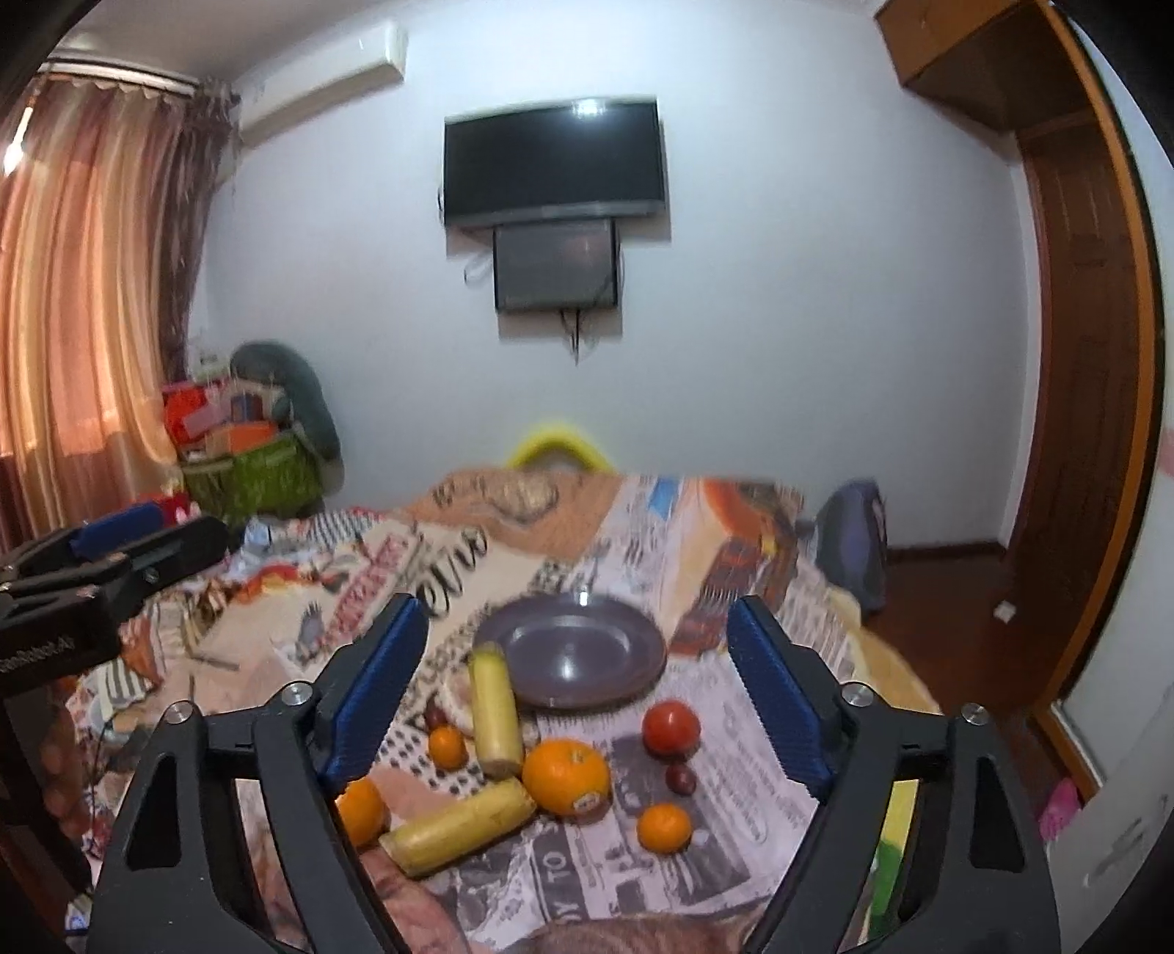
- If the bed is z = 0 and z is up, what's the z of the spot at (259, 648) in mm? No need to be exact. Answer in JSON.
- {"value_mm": 0}
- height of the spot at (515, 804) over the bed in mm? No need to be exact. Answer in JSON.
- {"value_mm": 29}
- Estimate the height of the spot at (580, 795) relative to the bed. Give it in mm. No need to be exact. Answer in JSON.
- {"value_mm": 34}
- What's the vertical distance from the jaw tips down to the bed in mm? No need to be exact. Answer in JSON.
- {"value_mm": 233}
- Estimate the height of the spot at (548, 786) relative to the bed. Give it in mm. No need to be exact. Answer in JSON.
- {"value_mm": 35}
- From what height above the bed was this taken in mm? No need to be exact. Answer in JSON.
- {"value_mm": 312}
